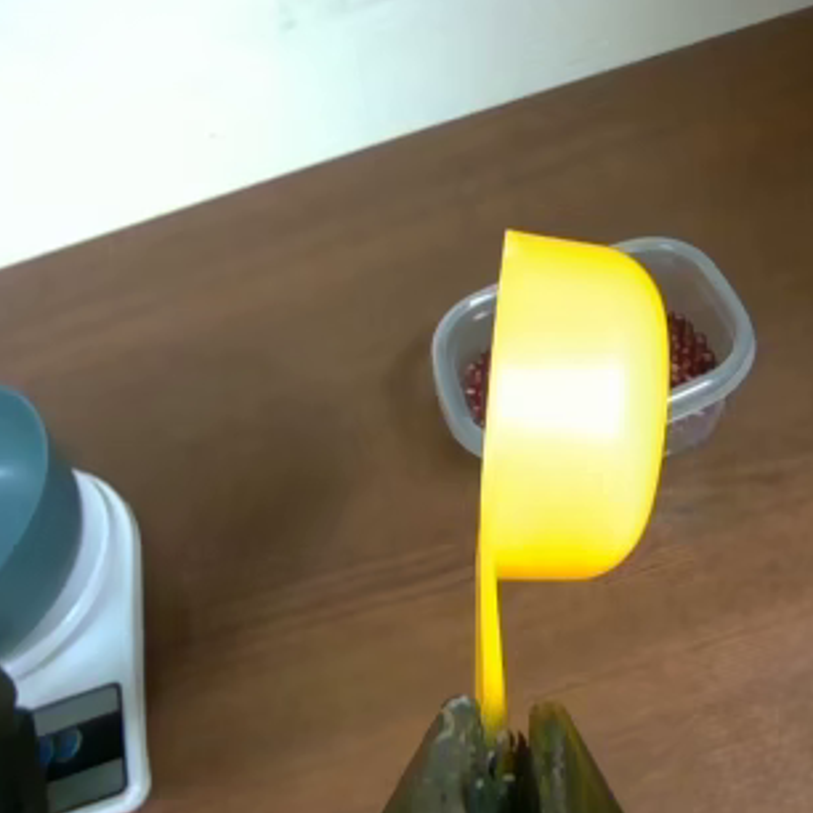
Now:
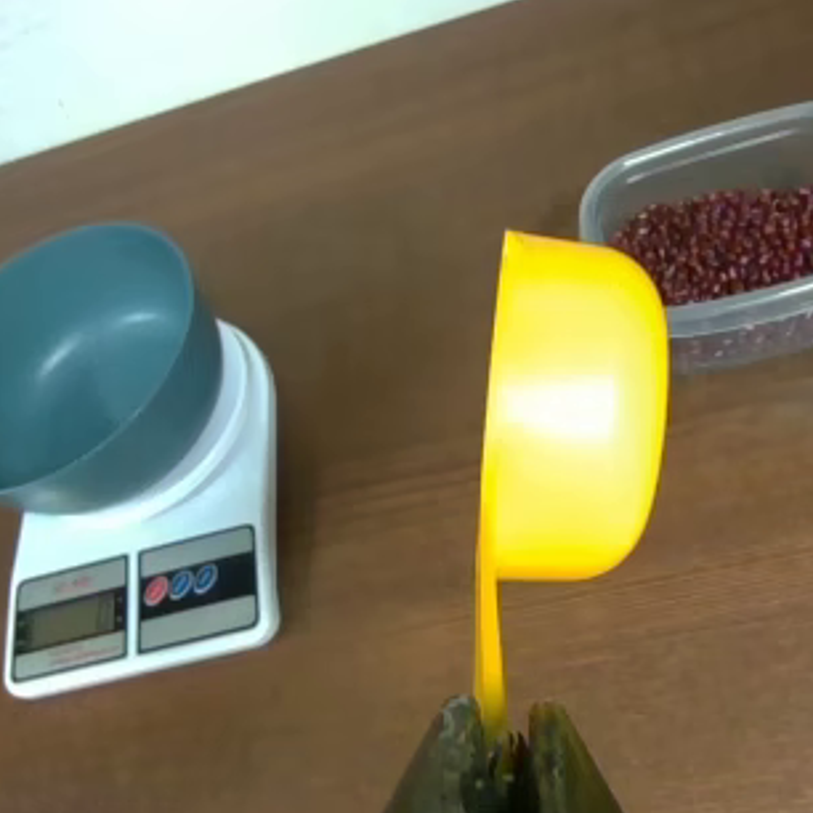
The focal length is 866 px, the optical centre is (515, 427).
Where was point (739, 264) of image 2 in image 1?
hidden
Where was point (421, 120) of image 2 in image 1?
[281, 263]
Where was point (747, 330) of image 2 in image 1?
hidden
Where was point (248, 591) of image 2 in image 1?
[115, 755]
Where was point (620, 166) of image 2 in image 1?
[467, 304]
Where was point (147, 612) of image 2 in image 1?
hidden
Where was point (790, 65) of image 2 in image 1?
[622, 201]
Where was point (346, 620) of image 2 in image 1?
[220, 774]
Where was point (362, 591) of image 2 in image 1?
[236, 741]
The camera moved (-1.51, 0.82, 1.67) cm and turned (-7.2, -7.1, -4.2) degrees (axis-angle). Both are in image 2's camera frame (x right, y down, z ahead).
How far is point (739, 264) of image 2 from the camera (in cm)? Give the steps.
In image 1: hidden, so can't triangulate
Estimated depth ≈ 43.3 cm
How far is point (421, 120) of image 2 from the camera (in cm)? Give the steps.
In image 1: (281, 263)
Lens distortion: small
With the camera's turn undone = (281, 263) rotated by (7.2, 7.1, 4.2) degrees = (404, 139)
Shift in y = 139 - 120 = 19 px
Pixels from centre = 139 - 427 = -288 px
Depth = (focal length × move down - pixels from centre × move ahead) / shift = (866 × 0.82 - (-288) × 1.67) / 19 = (710.12 - (-480.96)) / 19 = 1191.08 / 19 = 62.7 cm
